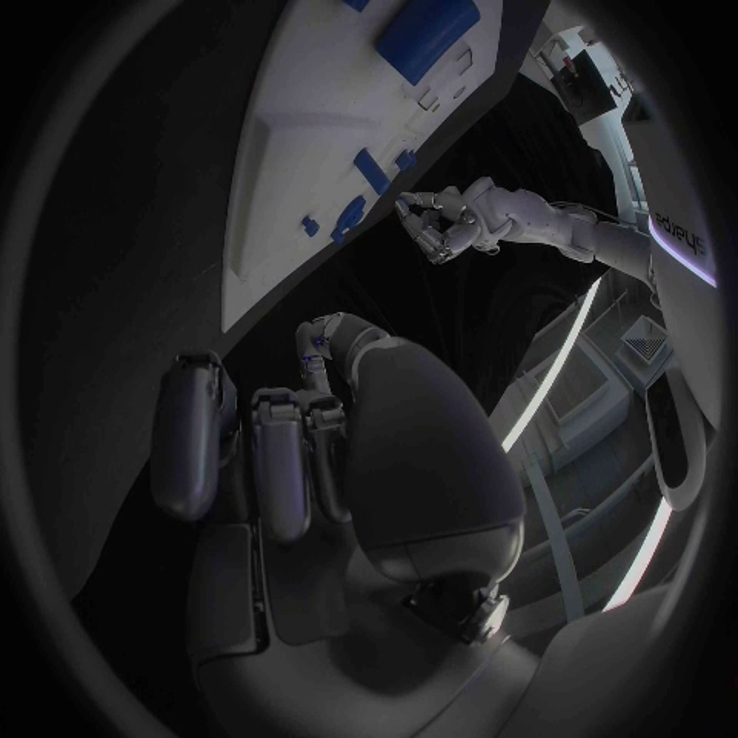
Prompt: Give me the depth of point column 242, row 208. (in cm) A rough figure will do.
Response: ~10 cm

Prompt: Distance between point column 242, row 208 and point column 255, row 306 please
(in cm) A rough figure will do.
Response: ~21 cm

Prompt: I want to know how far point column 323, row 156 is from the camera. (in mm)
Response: ~114 mm

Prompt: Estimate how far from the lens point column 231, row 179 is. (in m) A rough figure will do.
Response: ~0.09 m

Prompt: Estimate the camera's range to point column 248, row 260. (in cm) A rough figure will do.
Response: ~13 cm

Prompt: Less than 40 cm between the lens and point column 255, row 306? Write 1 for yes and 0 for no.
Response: 1

